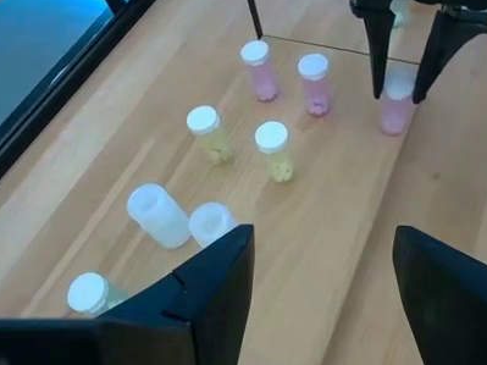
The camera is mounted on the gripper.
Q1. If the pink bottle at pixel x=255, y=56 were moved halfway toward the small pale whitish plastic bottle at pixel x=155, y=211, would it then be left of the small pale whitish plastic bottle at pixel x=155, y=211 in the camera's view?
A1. No

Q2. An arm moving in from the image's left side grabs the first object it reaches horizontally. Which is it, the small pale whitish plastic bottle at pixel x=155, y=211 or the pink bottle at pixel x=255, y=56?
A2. The small pale whitish plastic bottle

